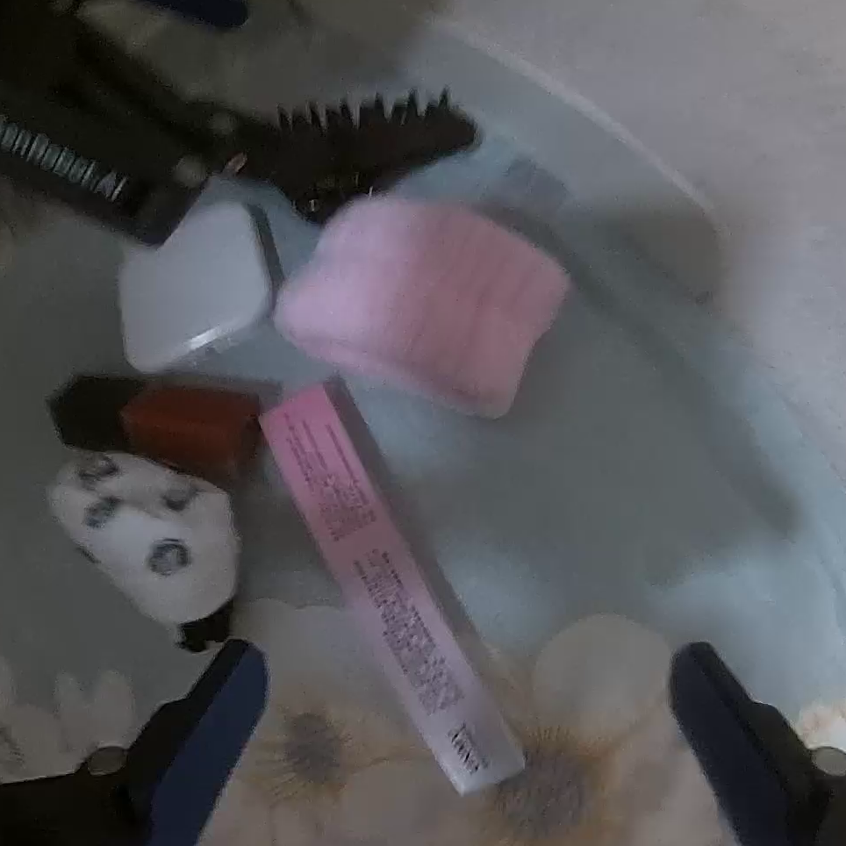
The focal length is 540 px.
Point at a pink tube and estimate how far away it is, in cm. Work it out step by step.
Location: (377, 584)
Endpoints: (351, 613), (422, 575)
Size in pixels = sqrt((422 - 351)^2 + (613 - 575)^2) = 81 px
Real size: about 2.4 cm
Depth = focal length * real size / size in pixels = 540 * 2.4 / 81 = 16.0 cm
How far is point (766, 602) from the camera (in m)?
0.156
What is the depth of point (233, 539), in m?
0.148
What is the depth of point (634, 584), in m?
0.156
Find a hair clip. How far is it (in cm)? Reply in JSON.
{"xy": [369, 140], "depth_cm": 16.2}
